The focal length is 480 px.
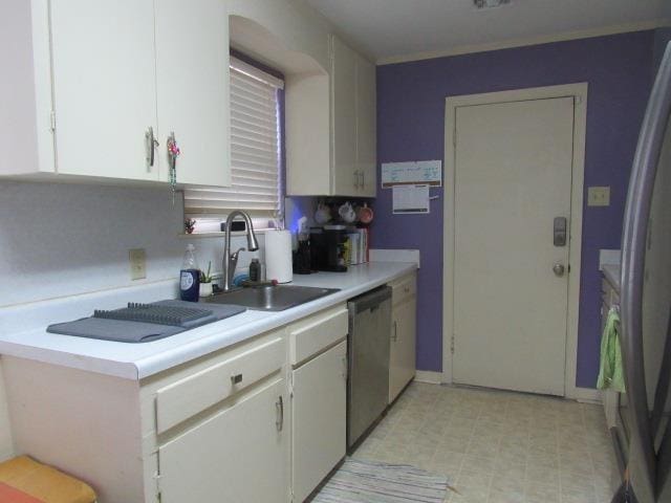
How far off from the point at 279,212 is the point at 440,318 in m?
1.41

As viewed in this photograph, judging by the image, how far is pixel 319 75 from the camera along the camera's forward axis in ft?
9.06

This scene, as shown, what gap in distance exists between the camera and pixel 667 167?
0.69 meters

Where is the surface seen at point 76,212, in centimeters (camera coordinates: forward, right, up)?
(161, -88, 13)

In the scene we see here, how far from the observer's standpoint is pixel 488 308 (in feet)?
10.8

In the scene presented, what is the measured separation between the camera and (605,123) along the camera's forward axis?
2.93 meters

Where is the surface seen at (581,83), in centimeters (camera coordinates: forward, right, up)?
(295, 153, 104)

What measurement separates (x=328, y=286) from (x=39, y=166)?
140 cm

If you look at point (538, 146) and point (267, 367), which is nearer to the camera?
point (267, 367)

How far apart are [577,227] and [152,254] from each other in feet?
8.28

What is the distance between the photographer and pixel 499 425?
2754 millimetres

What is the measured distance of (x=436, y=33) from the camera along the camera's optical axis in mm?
2945

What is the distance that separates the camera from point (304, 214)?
125 inches

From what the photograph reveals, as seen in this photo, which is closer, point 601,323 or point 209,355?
point 209,355

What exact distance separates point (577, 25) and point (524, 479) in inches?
100

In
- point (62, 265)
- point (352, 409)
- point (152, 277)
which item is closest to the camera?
point (62, 265)

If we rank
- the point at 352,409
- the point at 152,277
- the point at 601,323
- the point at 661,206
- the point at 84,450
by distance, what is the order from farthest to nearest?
the point at 601,323 > the point at 352,409 > the point at 152,277 > the point at 84,450 > the point at 661,206

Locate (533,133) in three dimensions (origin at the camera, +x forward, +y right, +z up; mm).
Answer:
(3078, 1279, 763)

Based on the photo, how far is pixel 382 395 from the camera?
8.82 feet

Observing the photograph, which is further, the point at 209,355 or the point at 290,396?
the point at 290,396

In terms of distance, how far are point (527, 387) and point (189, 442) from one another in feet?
8.54

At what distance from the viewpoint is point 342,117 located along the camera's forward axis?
2926 mm

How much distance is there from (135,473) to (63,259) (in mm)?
777
